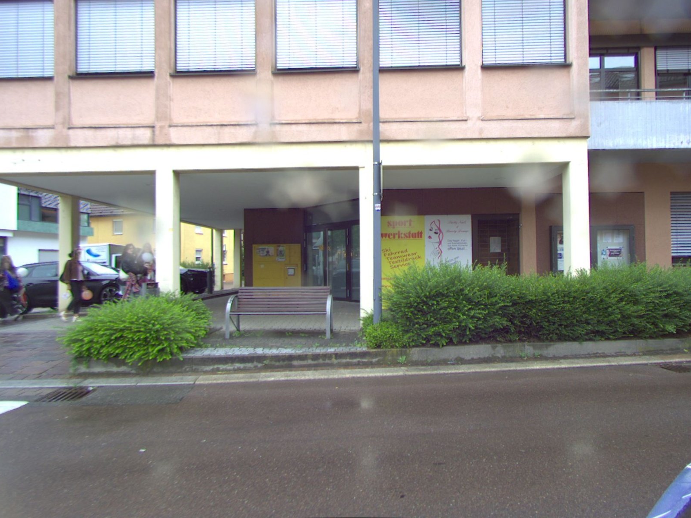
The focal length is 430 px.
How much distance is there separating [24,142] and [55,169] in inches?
30.1

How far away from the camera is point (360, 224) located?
806cm

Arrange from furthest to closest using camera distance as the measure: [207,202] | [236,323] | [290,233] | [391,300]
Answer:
[290,233] > [207,202] > [236,323] > [391,300]

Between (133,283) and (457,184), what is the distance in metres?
7.85

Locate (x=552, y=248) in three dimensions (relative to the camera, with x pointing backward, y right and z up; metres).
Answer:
(-10.61, 5.19, 0.25)

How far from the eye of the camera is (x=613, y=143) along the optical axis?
29.5 ft

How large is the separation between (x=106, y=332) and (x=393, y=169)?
578 cm

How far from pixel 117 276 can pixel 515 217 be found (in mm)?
9495

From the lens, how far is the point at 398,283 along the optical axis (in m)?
6.71

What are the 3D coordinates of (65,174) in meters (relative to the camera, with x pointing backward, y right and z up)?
(-8.85, -5.68, 1.66)

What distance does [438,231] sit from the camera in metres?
10.8

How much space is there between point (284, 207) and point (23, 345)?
27.0ft

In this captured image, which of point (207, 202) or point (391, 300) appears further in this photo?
point (207, 202)

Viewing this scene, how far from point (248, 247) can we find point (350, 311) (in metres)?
5.34

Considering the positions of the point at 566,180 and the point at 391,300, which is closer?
the point at 391,300

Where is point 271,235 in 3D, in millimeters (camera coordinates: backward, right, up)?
(-14300, -2473, 743)

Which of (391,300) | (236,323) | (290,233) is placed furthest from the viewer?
(290,233)

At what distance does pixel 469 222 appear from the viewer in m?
10.8

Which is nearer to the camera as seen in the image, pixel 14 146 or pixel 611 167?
pixel 14 146

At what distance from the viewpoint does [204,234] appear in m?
41.2

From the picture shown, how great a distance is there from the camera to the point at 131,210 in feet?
47.7

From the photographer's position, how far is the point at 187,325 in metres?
6.26

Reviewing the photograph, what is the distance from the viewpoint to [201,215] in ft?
54.9
